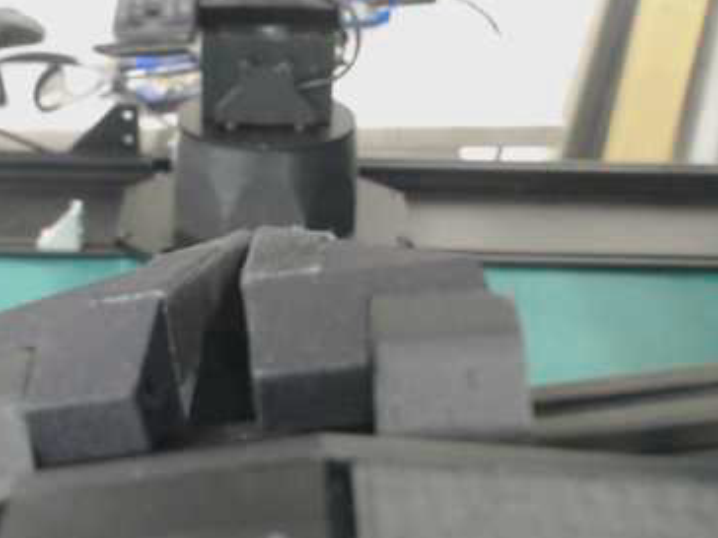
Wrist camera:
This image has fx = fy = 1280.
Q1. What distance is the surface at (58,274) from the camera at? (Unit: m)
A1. 0.716 metres, roughly.

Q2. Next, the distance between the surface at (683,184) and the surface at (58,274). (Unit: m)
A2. roughly 0.500 metres

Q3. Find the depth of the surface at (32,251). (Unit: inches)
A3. It's roughly 28.5 inches from the lens.

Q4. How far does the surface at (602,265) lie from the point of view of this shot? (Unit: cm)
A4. Approximately 85.6 centimetres.

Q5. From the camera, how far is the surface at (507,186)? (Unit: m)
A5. Estimated at 0.945 metres.

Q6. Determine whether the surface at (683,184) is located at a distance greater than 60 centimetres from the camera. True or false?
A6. true

